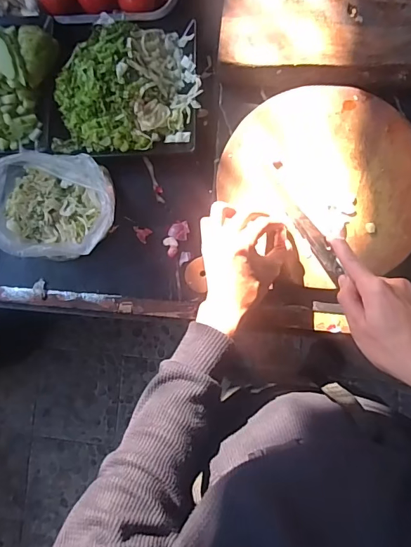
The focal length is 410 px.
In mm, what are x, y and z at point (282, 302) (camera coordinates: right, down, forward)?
(97, 35, 526)

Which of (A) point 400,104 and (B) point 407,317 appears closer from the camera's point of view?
(B) point 407,317

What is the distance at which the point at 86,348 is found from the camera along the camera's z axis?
1.419 m

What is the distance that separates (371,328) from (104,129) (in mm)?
402

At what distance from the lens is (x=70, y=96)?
537 mm

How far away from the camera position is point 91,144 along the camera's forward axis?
21.50 inches

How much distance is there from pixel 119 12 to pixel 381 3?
0.344 metres

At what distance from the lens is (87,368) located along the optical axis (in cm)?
141.4

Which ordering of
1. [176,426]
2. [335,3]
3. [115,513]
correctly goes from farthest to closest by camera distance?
1. [335,3]
2. [176,426]
3. [115,513]

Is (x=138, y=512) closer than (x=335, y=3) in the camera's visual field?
Yes

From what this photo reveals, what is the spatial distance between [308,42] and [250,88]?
91 millimetres

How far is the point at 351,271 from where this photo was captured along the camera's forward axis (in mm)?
423

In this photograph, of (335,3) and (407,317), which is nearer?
(407,317)

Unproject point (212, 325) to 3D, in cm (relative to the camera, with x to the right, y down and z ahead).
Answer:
(0.8, 5.7, 47.4)

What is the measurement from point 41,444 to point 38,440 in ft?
0.055

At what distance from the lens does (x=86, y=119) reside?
21.13 inches

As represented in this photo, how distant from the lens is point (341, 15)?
1.676 feet

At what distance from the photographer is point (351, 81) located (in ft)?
1.702

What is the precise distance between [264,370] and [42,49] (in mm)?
1084

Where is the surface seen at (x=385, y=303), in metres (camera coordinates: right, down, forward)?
(0.166, 0.026, 0.388)

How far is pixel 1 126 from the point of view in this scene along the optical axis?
54.4 centimetres

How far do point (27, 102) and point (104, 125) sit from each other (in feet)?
0.388

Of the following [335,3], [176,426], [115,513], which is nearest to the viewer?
[115,513]
